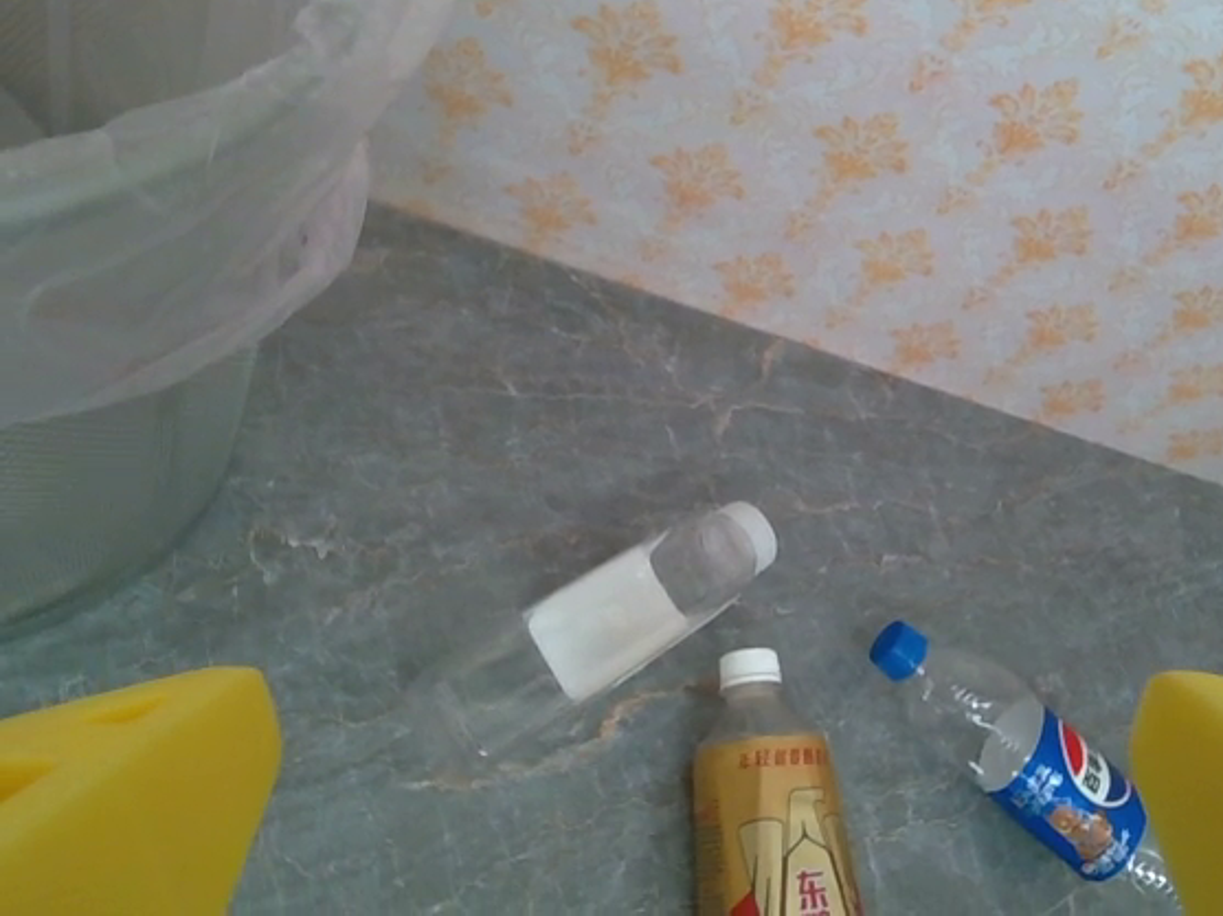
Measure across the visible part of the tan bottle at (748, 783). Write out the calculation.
Physical size: about 6.5 cm
Opposite edges: (695, 785), (836, 780)
Apparent size = sqrt((836 - 695)^2 + (785 - 780)^2) = 141 px
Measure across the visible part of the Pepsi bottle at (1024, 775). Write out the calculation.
Physical size: about 5.8 cm
Opposite edges: (999, 803), (1069, 728)
Apparent size = sqrt((1069 - 999)^2 + (803 - 728)^2) = 103 px
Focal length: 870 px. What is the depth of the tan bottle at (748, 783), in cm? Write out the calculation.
Depth = focal length * physical size / apparent size = 870 * 6.5 / 141 = 40.1 cm
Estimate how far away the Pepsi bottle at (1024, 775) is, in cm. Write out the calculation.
Depth = focal length * physical size / apparent size = 870 * 5.8 / 103 = 49.0 cm
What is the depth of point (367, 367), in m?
0.463
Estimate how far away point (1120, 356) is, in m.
0.632
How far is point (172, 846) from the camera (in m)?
0.077
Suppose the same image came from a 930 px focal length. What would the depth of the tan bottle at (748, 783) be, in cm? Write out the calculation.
Depth = focal length * physical size / apparent size = 930 * 6.5 / 141 = 42.9 cm
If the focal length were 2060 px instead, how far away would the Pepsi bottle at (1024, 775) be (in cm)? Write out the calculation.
Depth = focal length * physical size / apparent size = 2060 * 5.8 / 103 = 116.0 cm
